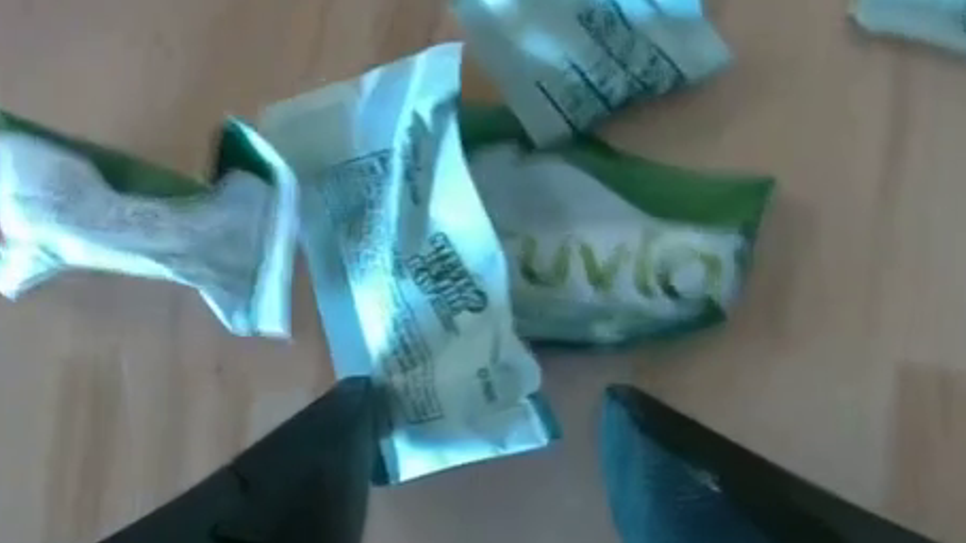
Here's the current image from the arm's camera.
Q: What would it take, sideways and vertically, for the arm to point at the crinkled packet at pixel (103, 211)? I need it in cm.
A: left: 5.3 cm / up: 3.6 cm
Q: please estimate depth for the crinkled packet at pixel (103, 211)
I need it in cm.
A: 8.9 cm
